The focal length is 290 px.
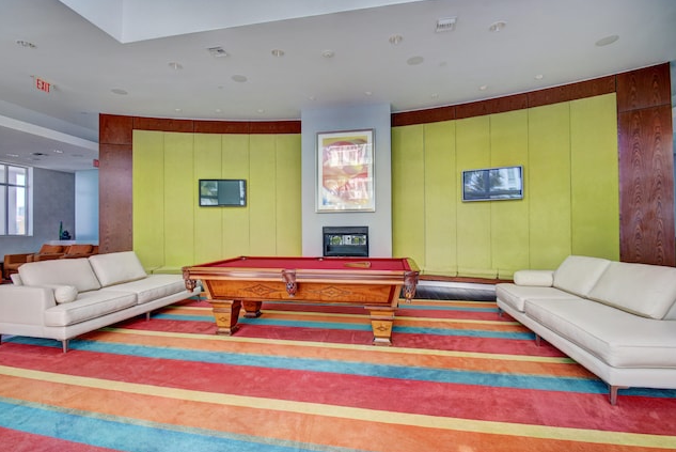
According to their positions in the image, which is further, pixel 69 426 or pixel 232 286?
pixel 232 286

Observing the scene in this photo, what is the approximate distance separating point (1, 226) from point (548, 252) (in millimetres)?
15642

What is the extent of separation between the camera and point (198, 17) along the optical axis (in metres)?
3.50

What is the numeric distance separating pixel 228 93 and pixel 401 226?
4241 millimetres

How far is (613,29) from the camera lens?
3.56 meters

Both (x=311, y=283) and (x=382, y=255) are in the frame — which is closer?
(x=311, y=283)

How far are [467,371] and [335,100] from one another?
16.5ft

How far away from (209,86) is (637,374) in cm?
619

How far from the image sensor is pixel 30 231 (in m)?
10.4

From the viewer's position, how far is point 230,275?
304 cm

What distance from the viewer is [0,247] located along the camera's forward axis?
957cm

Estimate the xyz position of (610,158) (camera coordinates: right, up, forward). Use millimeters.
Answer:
(4365, 1077, 4720)

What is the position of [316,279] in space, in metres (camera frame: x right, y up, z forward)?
(-0.21, -0.52, 2.85)

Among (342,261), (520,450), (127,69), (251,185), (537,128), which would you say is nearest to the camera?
(520,450)

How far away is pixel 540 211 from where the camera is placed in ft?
17.4

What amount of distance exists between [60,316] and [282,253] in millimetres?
4090

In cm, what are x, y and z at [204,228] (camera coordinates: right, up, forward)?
(-308, -5, 675)

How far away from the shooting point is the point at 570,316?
249cm

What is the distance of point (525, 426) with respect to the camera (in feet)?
5.82

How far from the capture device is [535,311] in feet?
9.61

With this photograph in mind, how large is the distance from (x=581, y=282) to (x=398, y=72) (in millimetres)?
3737

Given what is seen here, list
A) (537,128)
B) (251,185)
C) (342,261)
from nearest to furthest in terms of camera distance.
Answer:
1. (342,261)
2. (537,128)
3. (251,185)

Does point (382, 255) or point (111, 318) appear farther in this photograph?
point (382, 255)
